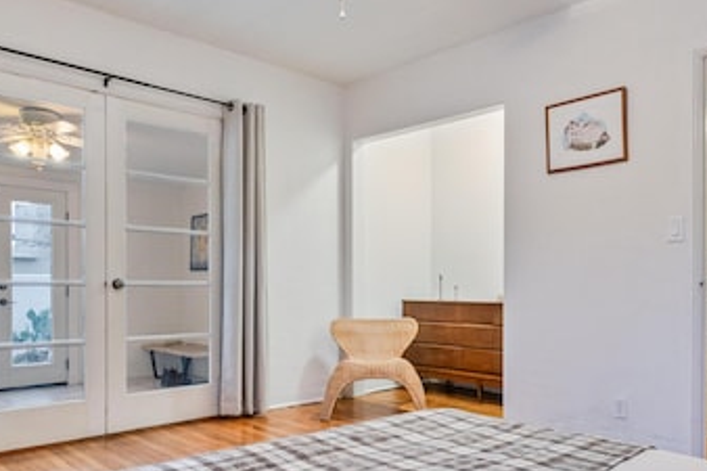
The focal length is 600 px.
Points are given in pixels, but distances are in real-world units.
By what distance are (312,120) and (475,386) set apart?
2542 millimetres

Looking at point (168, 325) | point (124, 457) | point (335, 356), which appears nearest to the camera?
point (124, 457)

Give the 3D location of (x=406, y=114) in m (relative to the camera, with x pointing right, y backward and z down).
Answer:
(0.41, -4.45, -0.87)

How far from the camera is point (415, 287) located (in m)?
5.70

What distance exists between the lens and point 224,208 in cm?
433

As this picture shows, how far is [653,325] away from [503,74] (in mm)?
1819

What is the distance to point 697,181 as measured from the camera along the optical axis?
2792 millimetres

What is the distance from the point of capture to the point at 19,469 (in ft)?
10.1

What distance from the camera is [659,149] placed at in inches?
116

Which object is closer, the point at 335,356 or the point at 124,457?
the point at 124,457

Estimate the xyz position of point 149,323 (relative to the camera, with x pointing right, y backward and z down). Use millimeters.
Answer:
(-1302, -4016, 590)

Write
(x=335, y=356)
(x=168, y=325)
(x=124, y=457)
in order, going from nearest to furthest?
(x=124, y=457) < (x=168, y=325) < (x=335, y=356)

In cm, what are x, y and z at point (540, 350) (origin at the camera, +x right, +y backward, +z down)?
(113, -341, 69)

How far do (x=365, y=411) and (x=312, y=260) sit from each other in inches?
48.8

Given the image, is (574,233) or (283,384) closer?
(574,233)

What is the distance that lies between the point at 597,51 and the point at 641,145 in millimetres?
619

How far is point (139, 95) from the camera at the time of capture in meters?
4.02

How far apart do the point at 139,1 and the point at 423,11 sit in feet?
5.32

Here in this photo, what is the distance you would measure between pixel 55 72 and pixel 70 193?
26.9 inches

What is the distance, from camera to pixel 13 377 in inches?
139

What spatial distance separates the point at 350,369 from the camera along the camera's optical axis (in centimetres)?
410

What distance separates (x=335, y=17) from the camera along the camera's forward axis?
376cm
